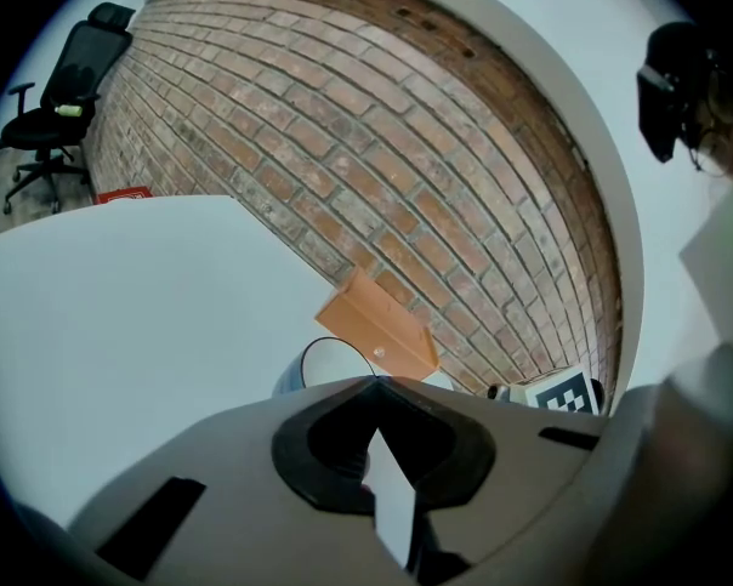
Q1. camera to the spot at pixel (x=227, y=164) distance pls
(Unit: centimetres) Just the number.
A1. 32.4

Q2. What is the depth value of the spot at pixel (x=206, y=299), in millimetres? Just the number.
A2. 180

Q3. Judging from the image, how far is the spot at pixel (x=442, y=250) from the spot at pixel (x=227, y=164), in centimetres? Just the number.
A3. 54.5

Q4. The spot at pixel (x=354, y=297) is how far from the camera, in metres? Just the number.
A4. 0.298

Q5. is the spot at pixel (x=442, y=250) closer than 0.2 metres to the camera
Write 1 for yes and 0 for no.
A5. 0

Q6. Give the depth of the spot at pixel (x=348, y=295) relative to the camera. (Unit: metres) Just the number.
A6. 0.286

